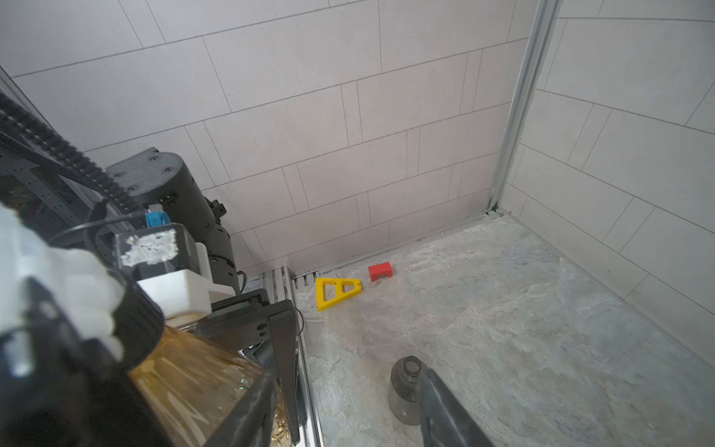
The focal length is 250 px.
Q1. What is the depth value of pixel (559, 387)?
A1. approximately 46.5 cm

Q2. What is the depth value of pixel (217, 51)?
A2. approximately 45.1 cm

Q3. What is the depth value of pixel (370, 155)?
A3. approximately 64.9 cm

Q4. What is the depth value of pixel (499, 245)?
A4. approximately 71.4 cm

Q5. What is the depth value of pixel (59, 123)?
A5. approximately 45.0 cm

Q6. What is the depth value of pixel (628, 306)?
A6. approximately 54.4 cm

